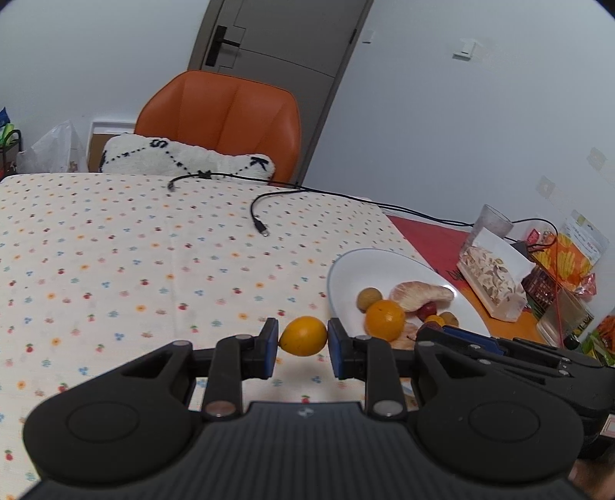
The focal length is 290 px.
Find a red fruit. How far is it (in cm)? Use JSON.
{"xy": [428, 309], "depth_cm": 30.1}
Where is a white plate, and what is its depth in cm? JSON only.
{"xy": [361, 268], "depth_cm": 31.9}
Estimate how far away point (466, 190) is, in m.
0.87
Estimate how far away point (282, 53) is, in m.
1.31
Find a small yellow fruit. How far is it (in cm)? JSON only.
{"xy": [304, 337], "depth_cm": 14.5}
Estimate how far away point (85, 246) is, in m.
0.23
